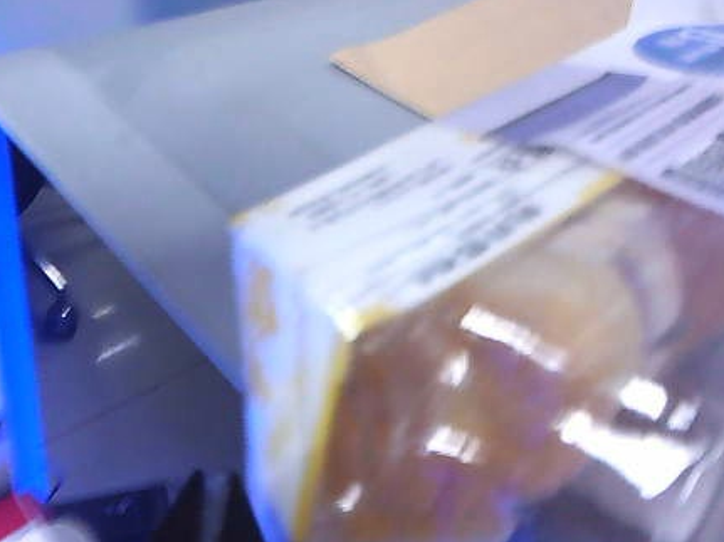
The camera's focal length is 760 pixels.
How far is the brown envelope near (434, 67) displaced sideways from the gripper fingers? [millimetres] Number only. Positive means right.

58

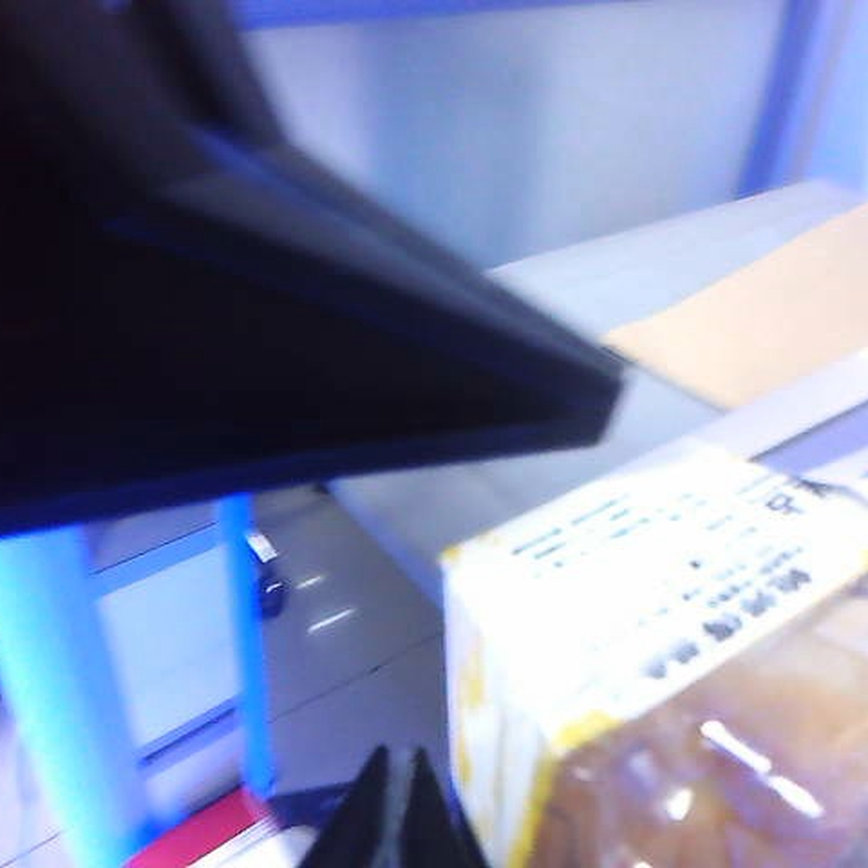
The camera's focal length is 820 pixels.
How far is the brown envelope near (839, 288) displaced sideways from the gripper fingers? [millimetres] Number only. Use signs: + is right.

137

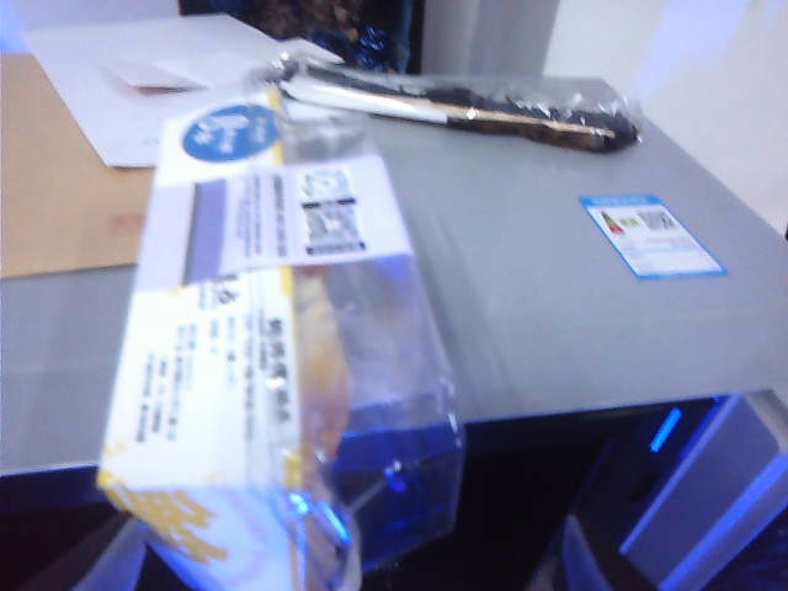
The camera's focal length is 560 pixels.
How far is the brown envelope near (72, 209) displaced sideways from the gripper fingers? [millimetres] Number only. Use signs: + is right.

-132

